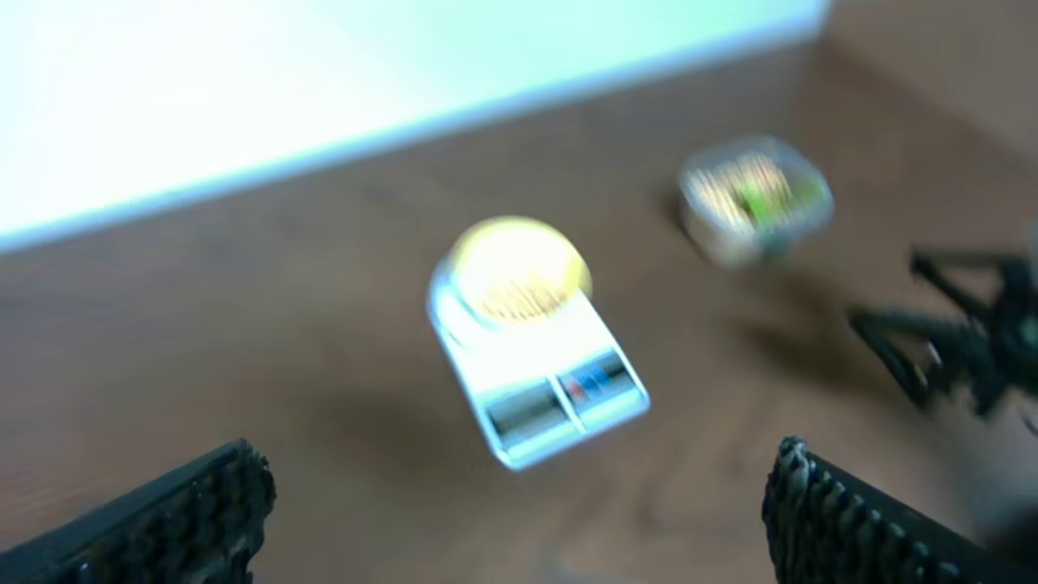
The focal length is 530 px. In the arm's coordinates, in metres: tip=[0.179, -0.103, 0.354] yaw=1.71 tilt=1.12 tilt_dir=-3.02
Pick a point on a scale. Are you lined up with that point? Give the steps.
Scale: pixel (553, 388)
Where the gripper would land if lowered straight down: below the picture
Offset right in the picture ≈ 0.044 m
Offset up in the picture ≈ 0.198 m
Picture right, in the arm's axes = (cos(yaw), sin(yaw)) = (cos(1.71), sin(1.71)) = (-0.139, 0.990)
Picture up, in the arm's axes = (-sin(yaw), cos(yaw)) = (-0.990, -0.139)
Move = offset right * picture right + offset up * picture up = 0.044 * (-0.139, 0.990) + 0.198 * (-0.990, -0.139) = (-0.202, 0.016) m
Target = tip + move = (0.179, -0.103) + (-0.202, 0.016) = (-0.023, -0.087) m
Distance to move = sqrt((-0.202)^2 + 0.016^2) = 0.203 m
Lined up (within 0.02 m)? 0.203 >= 0.02, so no
